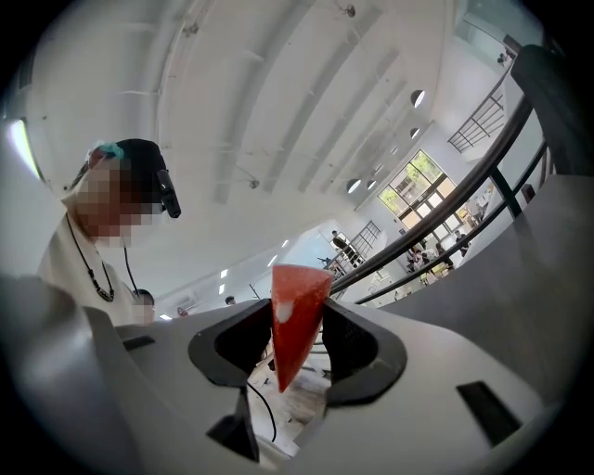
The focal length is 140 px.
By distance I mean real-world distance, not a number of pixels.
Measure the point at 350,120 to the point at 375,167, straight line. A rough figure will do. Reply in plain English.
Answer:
Somewhere around 305 centimeters.
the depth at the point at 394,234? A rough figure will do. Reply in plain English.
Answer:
Estimated at 627 centimeters.
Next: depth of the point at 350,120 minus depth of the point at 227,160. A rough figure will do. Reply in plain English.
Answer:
Estimated 82 centimeters.
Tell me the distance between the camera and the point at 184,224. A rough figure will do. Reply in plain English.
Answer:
The depth is 238 centimeters.
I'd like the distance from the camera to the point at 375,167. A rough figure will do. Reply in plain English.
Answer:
The point at 375,167 sits about 541 centimeters away.
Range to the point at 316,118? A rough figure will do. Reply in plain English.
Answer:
279 centimeters, roughly.
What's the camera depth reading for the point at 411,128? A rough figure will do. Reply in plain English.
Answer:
Looks like 405 centimeters.
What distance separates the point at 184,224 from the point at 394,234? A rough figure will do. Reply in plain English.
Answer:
Close to 819 centimeters.
